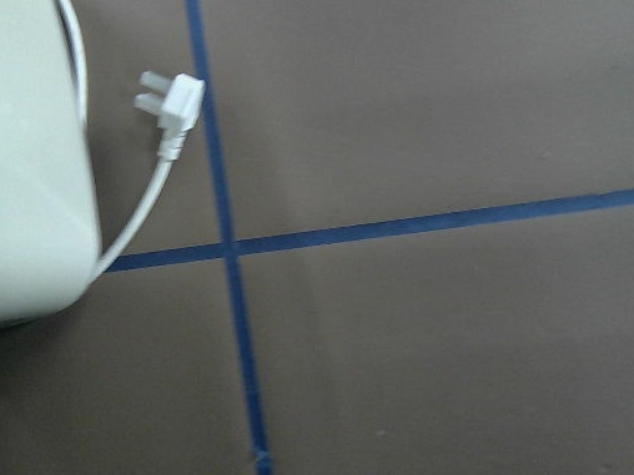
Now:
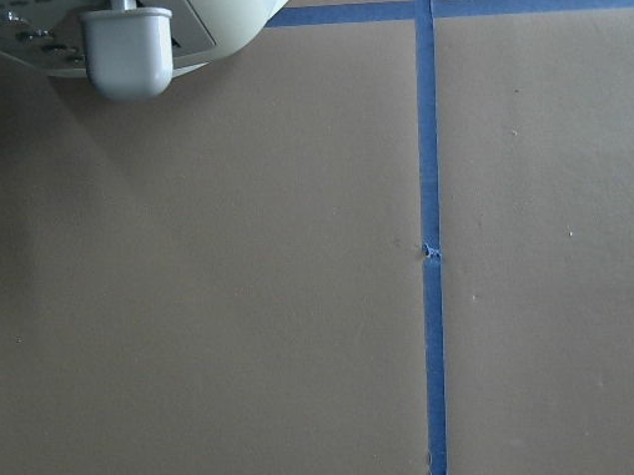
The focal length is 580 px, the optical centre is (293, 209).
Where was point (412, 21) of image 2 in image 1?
[221, 260]
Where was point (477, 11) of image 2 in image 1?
[274, 248]
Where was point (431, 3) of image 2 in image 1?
[235, 243]
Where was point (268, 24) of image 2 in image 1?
[109, 273]
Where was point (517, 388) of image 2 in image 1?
out of view
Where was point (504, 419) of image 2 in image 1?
out of view
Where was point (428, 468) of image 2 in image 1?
out of view
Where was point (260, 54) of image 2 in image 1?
[104, 298]
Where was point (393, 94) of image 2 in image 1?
[213, 322]
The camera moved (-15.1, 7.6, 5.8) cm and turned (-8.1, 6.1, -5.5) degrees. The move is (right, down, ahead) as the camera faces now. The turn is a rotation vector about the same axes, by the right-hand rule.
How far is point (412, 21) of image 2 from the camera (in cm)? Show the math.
In image 1: (221, 260)
Lens distortion: small
Without the rotation = (221, 260) rotated by (8.1, -6.1, 5.5) degrees = (157, 168)
Shift in x = 157 − 412 = -255 px
Pixels from centre = 157 − 293 = -136 px
Depth = (focal length × move right − pixels from centre × move ahead) / shift = (580 × (-15.1) − (-136) × 5.8) / (-255) = (-8758 − (-788.8)) / (-255) = -7969.2 / (-255) = 31.3 cm
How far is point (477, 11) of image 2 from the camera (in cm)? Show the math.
In image 1: (274, 248)
Lens distortion: small
Without the rotation = (274, 248) rotated by (8.1, -6.1, 5.5) degrees = (212, 161)
Shift in x = 212 − 477 = -265 px
Pixels from centre = 212 − 293 = -81 px
Depth = (focal length × move right − pixels from centre × move ahead) / shift = (580 × (-15.1) − (-81) × 5.8) / (-265) = (-8758 − (-469.8)) / (-265) = -8288.2 / (-265) = 31.3 cm
